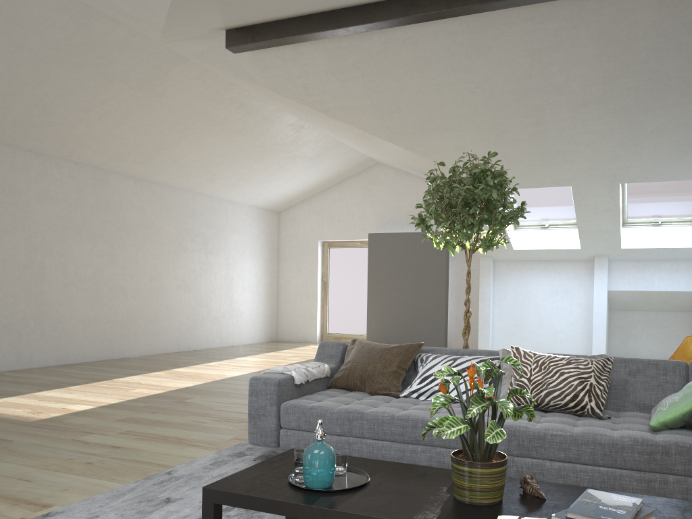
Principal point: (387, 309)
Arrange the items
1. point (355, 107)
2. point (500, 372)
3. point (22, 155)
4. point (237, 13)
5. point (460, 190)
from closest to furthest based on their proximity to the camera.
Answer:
point (500, 372) → point (460, 190) → point (237, 13) → point (355, 107) → point (22, 155)

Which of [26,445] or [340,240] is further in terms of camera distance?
[340,240]

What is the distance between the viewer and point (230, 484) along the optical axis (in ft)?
7.02

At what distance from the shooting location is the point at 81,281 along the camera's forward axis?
8371 mm

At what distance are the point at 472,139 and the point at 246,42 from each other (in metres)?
2.78

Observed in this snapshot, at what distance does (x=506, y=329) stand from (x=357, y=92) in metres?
5.07

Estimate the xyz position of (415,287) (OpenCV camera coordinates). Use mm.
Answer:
(529, -414, 11433)

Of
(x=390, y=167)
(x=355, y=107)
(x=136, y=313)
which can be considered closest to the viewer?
(x=355, y=107)

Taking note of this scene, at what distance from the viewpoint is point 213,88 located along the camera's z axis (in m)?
7.62

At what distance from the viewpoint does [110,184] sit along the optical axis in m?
8.79

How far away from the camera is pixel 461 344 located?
1142cm

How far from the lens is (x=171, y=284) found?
10.00 meters

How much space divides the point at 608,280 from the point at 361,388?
23.0 ft

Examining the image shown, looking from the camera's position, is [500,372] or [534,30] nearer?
[500,372]

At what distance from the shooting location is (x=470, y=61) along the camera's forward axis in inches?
236

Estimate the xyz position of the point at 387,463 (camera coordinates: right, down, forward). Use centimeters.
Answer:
(0, 63, 244)

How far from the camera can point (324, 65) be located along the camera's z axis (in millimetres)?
6367

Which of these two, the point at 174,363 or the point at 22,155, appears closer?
the point at 22,155

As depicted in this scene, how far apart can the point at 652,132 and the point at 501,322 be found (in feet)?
14.5

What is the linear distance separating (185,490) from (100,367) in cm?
563

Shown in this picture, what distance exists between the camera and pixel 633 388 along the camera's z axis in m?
3.33

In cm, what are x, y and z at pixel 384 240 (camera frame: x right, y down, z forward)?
(-5, -133, 1166)

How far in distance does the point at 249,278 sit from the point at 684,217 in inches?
309
